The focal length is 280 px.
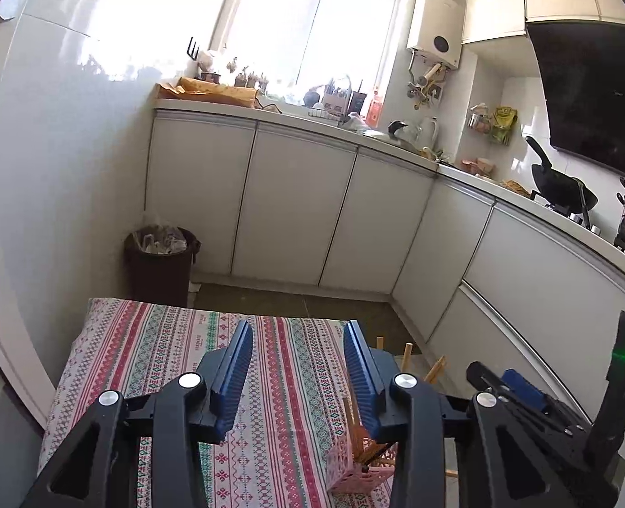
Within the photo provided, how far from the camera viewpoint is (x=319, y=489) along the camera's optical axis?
29.0 centimetres

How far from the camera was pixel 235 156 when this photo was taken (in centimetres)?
95.6

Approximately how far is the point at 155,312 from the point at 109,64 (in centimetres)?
59.6

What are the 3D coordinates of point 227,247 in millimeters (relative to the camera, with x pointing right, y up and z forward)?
(-352, 28, 1113)

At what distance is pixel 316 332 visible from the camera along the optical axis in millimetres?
615

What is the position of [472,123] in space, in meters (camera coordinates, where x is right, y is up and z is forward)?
(0.903, 0.737, 1.249)

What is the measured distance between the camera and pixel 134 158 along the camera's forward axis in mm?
753

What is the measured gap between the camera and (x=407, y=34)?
4.133ft

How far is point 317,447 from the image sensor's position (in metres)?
0.36

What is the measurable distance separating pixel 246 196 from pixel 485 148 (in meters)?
1.40

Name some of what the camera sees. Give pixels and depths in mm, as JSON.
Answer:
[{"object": "cloth", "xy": [156, 352], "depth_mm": 425}, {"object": "holder", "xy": [355, 471], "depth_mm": 252}]

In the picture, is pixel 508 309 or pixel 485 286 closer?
pixel 508 309

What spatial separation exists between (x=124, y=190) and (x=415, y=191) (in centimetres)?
114.9

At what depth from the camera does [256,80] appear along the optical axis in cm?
133.4

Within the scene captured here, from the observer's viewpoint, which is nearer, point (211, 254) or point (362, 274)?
point (211, 254)

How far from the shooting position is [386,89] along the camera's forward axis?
1433 mm

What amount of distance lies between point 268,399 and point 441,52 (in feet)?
6.19

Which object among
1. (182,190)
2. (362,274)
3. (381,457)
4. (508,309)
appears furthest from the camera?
(362,274)
